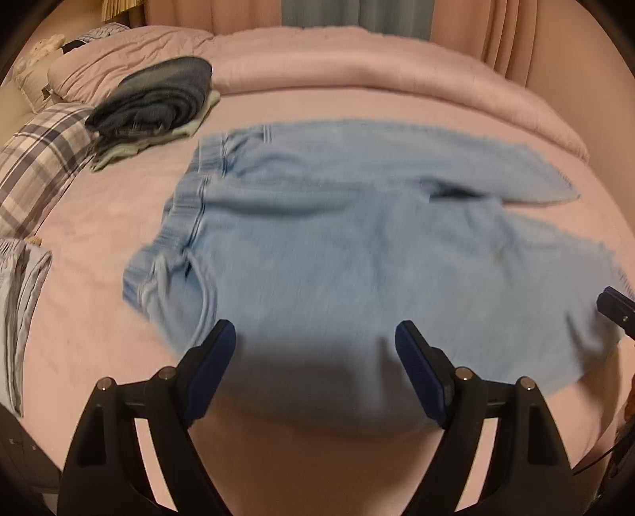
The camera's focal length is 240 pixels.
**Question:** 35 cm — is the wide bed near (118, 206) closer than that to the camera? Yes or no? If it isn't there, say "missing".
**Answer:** Yes.

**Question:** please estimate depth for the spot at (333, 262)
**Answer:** 15.9 cm.

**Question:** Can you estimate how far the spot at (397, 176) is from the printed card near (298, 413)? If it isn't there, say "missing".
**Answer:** missing

